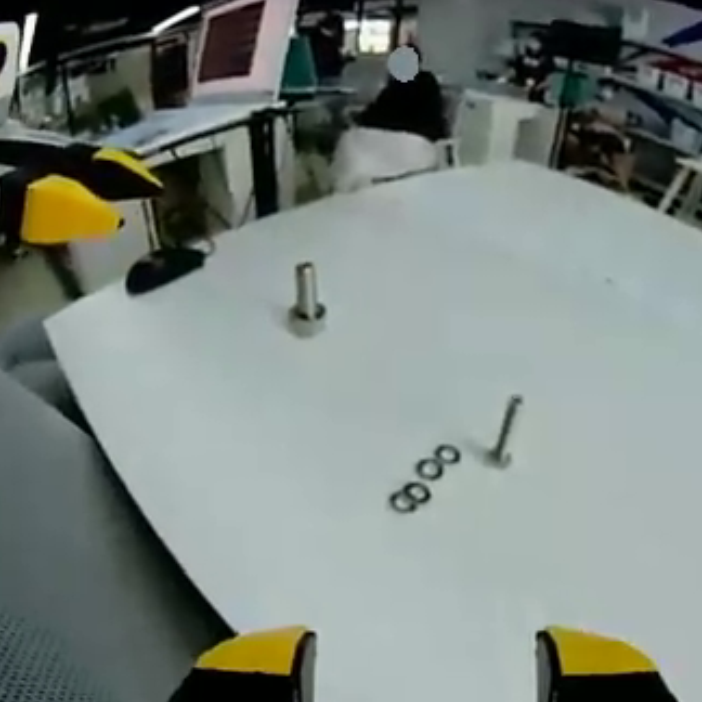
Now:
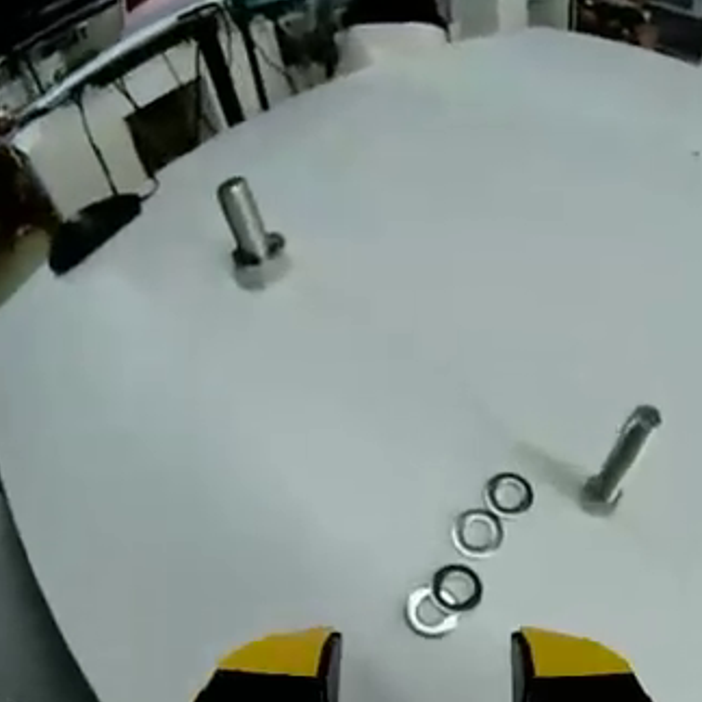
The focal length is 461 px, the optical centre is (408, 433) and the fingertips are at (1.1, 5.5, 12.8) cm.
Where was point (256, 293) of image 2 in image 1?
[303, 340]
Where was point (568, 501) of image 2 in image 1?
[480, 460]
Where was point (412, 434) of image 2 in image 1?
[396, 423]
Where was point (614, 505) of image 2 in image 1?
[507, 463]
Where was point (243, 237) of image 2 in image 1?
[303, 302]
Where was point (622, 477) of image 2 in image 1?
[509, 442]
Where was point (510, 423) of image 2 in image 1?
[450, 423]
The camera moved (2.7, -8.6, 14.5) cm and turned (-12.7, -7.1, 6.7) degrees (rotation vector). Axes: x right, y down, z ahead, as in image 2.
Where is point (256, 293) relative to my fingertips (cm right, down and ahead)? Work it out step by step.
Same point in image 1: (303, 340)
Lens distortion: large, but it mostly cancels out here
Without the rotation = (303, 340) rotated by (12.7, 7.1, -6.7) degrees = (340, 241)
Parallax in x = 340 - 256 = 84 px
Pixels from centre = 340 - 408 = -68 px
Depth = (focal length · move right - pixels from centre · move ahead) / parallax = (461 · 2.7 - (-68) · 14.5) / 84 = (1244.7 - (-986)) / 84 = 2230.7 / 84 = 26.6 cm
Right of the camera ≈ -9.4 cm
Down from the camera ≈ -8.7 cm
Offset = (right, down, depth) - fingertips = (-9.4, -8.7, 26.6) - (1.1, 5.5, 12.8) = (-10.5, -14.2, 13.8) cm
Would closing now pinch that exact spot? no
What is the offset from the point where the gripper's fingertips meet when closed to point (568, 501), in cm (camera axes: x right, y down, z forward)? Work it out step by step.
Same point in image 1: (480, 460)
Lens distortion: small
Without the rotation = (480, 460) rotated by (12.7, 7.1, -6.7) degrees = (538, 344)
Parallax in y = 344 - 501 = -157 px
Pixels from centre = 344 - 433 = -89 px
Depth = (focal length · move down - pixels from centre · move ahead) / parallax = (461 · (-8.6) - (-89) · 14.5) / (-157) = (-3964.6 - (-1290.5)) / (-157) = -2674.1 / (-157) = 17.0 cm
Right of the camera ≈ 6.2 cm
Down from the camera ≈ 2.6 cm
Offset = (right, down, depth) - fingertips = (6.2, 2.6, 17.0) - (1.1, 5.5, 12.8) = (5.1, -2.9, 4.2) cm
Would closing now pinch that exact spot? no
